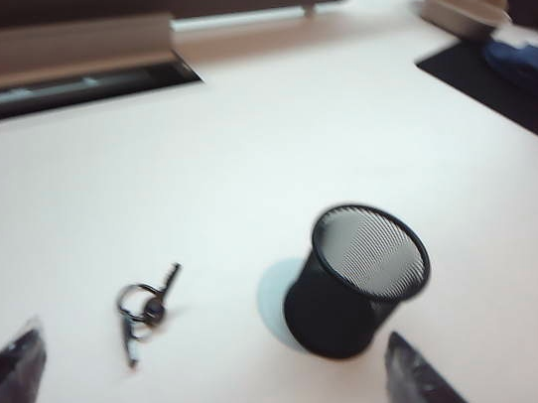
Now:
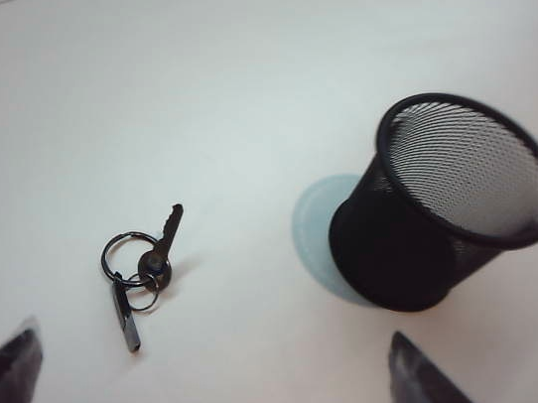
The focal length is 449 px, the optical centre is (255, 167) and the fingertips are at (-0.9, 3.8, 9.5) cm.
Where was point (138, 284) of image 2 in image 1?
[140, 319]
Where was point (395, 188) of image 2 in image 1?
[324, 266]
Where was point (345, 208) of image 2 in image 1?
[294, 282]
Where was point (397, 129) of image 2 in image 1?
[326, 226]
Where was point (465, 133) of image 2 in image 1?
[372, 230]
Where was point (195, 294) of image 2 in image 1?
[180, 333]
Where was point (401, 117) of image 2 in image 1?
[329, 218]
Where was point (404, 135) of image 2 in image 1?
[331, 230]
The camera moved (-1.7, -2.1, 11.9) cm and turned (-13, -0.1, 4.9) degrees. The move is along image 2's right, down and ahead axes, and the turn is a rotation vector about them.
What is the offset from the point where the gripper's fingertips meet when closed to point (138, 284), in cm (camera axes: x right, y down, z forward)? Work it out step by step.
In image 1: (140, 319)
Lens distortion: small
Without the rotation = (140, 319) rotated by (13, 0.1, -4.9) degrees = (155, 221)
Shift in y = 221 - 284 = -63 px
Pixels from centre = 221 - 167 = 54 px
Depth = (focal length · move down - pixels from centre · move ahead) / shift = (449 · (-2.1) - 54 · 11.9) / (-63) = (-942.9 - 642.6) / (-63) = -1585.5 / (-63) = 25.2 cm
Right of the camera = (x - centre x) · depth / focal length = (138 - 255) · 25.2 / 449 = -6.6 cm
Down from the camera = (y - centre y) · depth / focal length = (284 - 167) · 25.2 / 449 = 6.6 cm
From the fingertips = (right, down, depth) - fingertips = (-6.6, 6.6, 25.2) - (-0.9, 3.8, 9.5) = (-5.7, 2.8, 15.7) cm
Between the fingers? no
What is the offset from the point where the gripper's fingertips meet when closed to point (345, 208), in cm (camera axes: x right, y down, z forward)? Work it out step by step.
In image 1: (294, 282)
Lens distortion: small
Without the rotation = (294, 282) rotated by (13, 0.1, -4.9) degrees = (299, 174)
Shift in x = 299 - 345 = -46 px
Pixels from centre = 299 - 255 = 44 px
Depth = (focal length · move right - pixels from centre · move ahead) / shift = (449 · (-1.7) - 44 · 11.9) / (-46) = (-763.3 - 523.6) / (-46) = -1286.9 / (-46) = 28.0 cm
Right of the camera = (x - centre x) · depth / focal length = (345 - 255) · 28.0 / 449 = 5.6 cm
Down from the camera = (y - centre y) · depth / focal length = (208 - 167) · 28.0 / 449 = 2.6 cm
From the fingertips = (right, down, depth) - fingertips = (5.6, 2.6, 28.0) - (-0.9, 3.8, 9.5) = (6.5, -1.2, 18.5) cm
Between the fingers? no
